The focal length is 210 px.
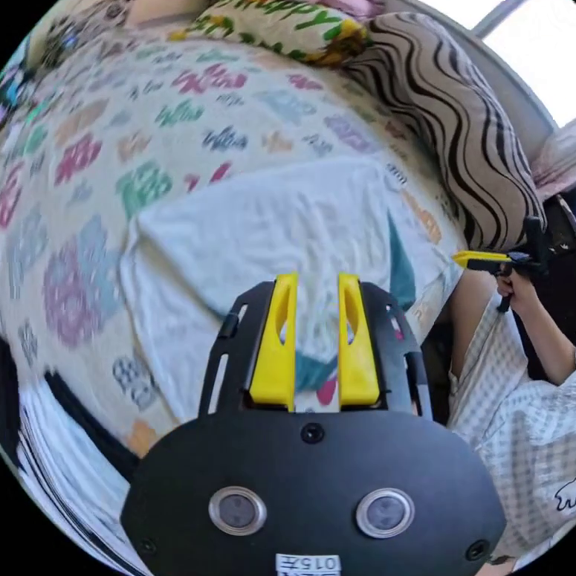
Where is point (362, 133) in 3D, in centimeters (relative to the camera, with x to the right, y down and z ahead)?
(19.0, -41.7, 44.1)

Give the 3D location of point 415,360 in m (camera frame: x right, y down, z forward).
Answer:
(0.047, 0.029, 0.067)

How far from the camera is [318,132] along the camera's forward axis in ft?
1.263

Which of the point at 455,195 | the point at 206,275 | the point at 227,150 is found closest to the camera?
the point at 206,275

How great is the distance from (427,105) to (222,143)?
59.5 centimetres

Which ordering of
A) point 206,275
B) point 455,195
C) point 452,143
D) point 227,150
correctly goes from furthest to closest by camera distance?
point 455,195 → point 452,143 → point 227,150 → point 206,275

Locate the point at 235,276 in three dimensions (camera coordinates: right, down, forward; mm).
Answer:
(-69, -15, 275)

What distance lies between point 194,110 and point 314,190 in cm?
31.7

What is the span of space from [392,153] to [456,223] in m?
0.283

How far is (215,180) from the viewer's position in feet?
0.964

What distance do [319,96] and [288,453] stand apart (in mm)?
716

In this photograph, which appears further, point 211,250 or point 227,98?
point 227,98

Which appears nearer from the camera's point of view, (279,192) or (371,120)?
(279,192)

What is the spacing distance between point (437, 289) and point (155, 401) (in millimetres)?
523

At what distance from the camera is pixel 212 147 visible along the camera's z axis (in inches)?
11.98

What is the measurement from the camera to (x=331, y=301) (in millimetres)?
302

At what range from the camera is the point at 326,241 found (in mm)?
324

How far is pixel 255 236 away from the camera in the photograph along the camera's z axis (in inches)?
11.53

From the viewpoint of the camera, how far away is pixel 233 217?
0.289 meters

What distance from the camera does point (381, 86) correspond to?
52.1cm

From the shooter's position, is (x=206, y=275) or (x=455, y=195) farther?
(x=455, y=195)

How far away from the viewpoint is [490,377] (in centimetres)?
26.2

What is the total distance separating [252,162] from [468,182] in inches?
22.38
